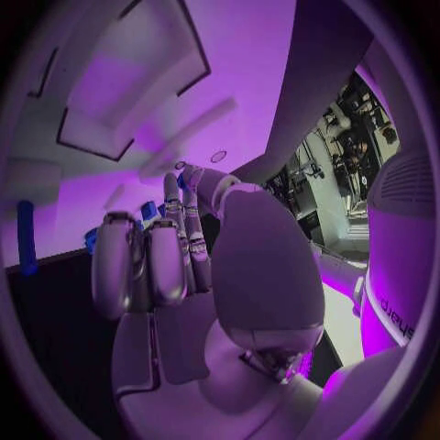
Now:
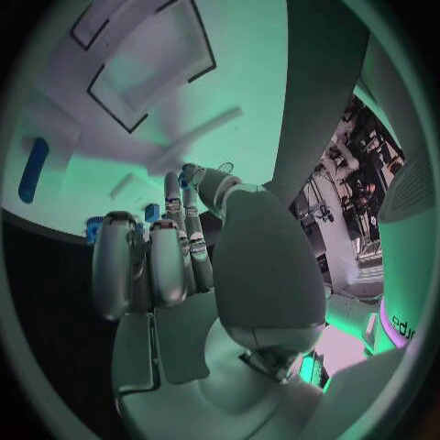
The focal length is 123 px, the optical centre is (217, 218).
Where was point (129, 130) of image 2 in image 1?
[116, 159]
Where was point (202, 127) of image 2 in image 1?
[193, 126]
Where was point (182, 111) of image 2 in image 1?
[171, 115]
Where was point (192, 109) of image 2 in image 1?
[182, 111]
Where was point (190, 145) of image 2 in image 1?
[182, 145]
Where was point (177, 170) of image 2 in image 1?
[172, 170]
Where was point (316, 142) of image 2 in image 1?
[310, 116]
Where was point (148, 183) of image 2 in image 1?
[142, 187]
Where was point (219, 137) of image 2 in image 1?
[212, 132]
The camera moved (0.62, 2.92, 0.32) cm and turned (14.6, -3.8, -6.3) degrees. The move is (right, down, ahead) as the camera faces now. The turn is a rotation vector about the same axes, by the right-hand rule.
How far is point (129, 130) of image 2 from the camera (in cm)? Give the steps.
Match in image 1: (116, 159)
Lens distortion: too large to triangulate
Estimated depth ≈ 6.4 cm
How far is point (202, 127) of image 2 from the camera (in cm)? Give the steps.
Match in image 1: (193, 126)
Lens distortion: too large to triangulate
Estimated depth ≈ 10.3 cm
